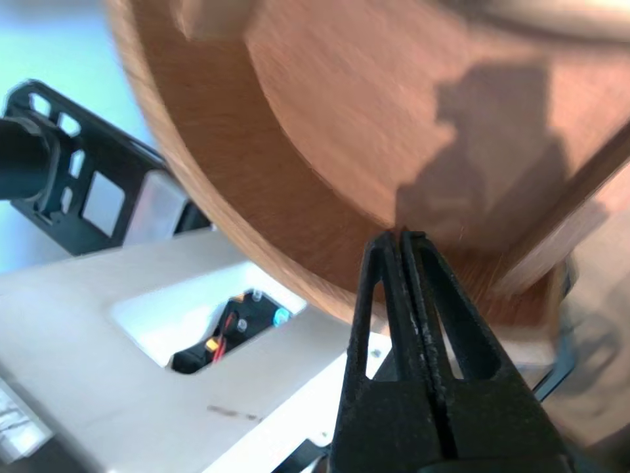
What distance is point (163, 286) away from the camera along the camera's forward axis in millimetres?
266

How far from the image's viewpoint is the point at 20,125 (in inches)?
17.08

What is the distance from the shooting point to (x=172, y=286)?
27.3 cm

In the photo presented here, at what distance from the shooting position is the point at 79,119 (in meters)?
0.451

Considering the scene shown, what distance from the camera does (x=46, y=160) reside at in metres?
0.444

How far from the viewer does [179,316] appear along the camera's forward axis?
0.312m

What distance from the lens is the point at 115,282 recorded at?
0.249 metres

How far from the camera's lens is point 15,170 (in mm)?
415

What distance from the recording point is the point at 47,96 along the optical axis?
0.463m
